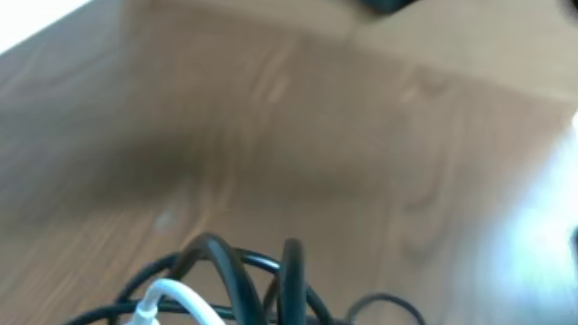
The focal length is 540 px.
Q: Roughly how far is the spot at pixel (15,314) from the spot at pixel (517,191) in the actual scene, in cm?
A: 56.5 cm.
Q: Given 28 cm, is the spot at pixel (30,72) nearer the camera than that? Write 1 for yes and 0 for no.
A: 0
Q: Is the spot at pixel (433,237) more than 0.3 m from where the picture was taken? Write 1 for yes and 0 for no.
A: 1
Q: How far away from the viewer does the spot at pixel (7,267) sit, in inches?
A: 16.8 in.
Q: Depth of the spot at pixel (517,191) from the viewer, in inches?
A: 26.3 in.
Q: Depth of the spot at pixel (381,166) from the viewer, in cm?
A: 64.9 cm.
